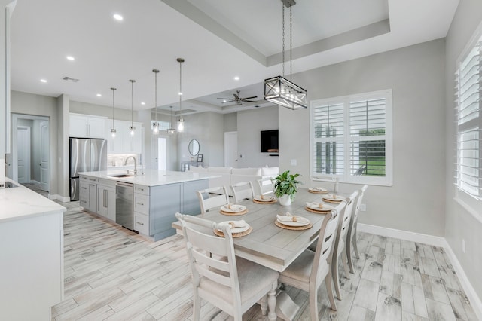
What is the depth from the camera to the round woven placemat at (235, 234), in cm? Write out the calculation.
Opposite edges: (213, 232), (252, 230)
Physical size parallel to the image plane ~ 25.7 cm
Size in the image = sqrt((252 - 213)**2 + (232 - 230)**2) = 39 px
Focal length ~ 220 px
Distance from the camera = focal length * physical size / size in the image = 220 * 25.7 / 39 = 145.0 cm
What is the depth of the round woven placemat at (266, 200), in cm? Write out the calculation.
Opposite edges: (252, 200), (276, 200)
Physical size parallel to the image plane ~ 26.2 cm
Size in the image = 276 - 252 = 24 px
Distance from the camera = focal length * physical size / size in the image = 220 * 26.2 / 24 = 240.2 cm
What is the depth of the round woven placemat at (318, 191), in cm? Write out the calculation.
Opposite edges: (307, 191), (327, 191)
Physical size parallel to the image plane ~ 27.0 cm
Size in the image = 327 - 307 = 20 px
Distance from the camera = focal length * physical size / size in the image = 220 * 27.0 / 20 = 297.0 cm
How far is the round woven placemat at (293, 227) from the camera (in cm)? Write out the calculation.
Opposite edges: (275, 224), (311, 227)
Physical size parallel to the image plane ~ 26.9 cm
Size in the image = sqrt((311 - 275)**2 + (227 - 224)**2) = 36 px
Distance from the camera = focal length * physical size / size in the image = 220 * 26.9 / 36 = 164.4 cm
